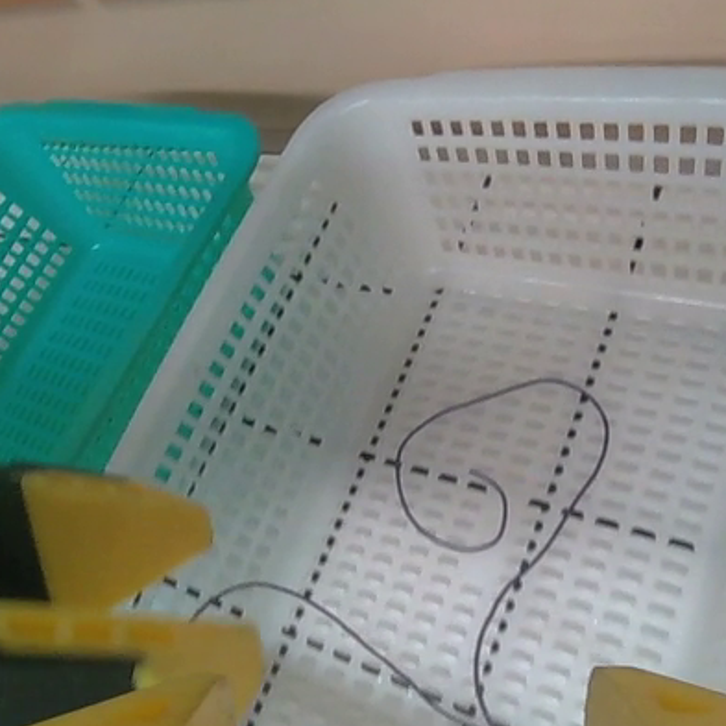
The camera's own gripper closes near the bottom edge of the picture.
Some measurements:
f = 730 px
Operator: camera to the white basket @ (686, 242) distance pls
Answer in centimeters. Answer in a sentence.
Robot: Looking through the camera, the white basket @ (686, 242) is about 33.5 cm away.
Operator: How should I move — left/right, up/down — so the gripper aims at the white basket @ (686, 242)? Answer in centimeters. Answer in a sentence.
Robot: To line the gripper up with the white basket @ (686, 242), it should move 13.2 cm right and 0.4 cm up.
